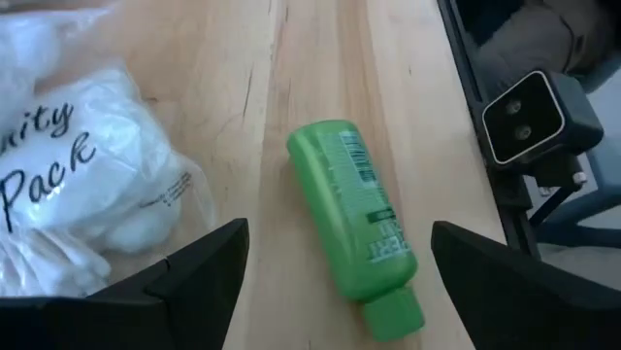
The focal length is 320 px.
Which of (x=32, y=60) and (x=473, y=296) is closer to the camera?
(x=473, y=296)

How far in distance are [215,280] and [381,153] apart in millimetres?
128

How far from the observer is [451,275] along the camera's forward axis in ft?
0.311

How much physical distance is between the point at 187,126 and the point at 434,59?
0.614 ft

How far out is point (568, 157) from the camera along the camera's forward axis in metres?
0.162

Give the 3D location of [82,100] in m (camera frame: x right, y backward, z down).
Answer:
(-0.090, -0.121, -0.030)

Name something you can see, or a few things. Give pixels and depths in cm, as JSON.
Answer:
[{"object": "green bottle", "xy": [356, 223], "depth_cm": 12.9}]

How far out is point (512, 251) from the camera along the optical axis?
8.1 cm

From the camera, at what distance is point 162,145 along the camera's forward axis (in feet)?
0.404

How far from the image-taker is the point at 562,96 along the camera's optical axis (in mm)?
160

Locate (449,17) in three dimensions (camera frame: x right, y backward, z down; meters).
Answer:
(0.120, -0.273, -0.141)

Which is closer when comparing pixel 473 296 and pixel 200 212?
pixel 473 296

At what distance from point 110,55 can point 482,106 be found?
235mm

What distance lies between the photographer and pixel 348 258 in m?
0.122

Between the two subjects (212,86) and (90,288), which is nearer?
(90,288)

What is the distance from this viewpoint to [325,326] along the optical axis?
0.432 ft

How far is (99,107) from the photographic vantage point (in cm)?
12.1

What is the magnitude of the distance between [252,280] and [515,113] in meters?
0.171
